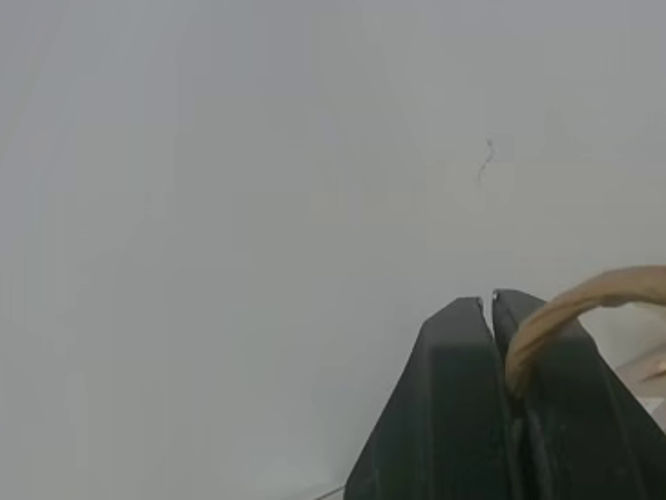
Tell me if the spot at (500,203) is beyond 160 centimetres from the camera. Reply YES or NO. NO
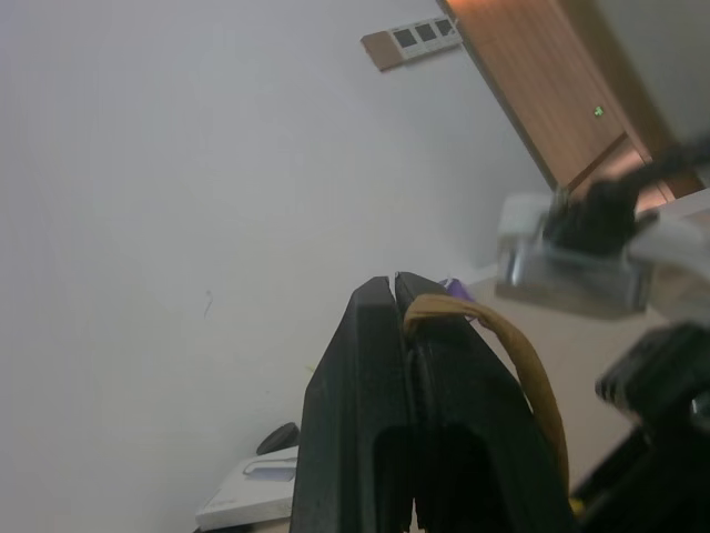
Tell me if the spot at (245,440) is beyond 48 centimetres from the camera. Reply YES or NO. YES
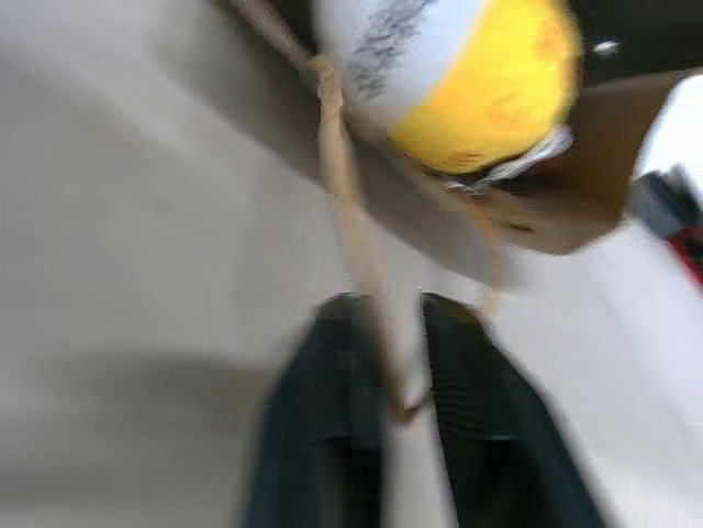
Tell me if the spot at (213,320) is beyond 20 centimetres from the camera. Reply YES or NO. NO
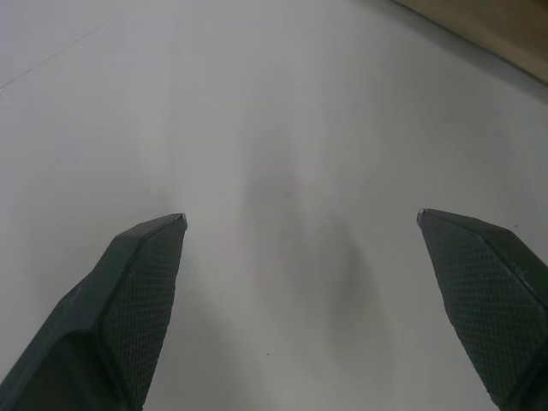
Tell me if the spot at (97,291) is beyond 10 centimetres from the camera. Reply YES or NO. NO
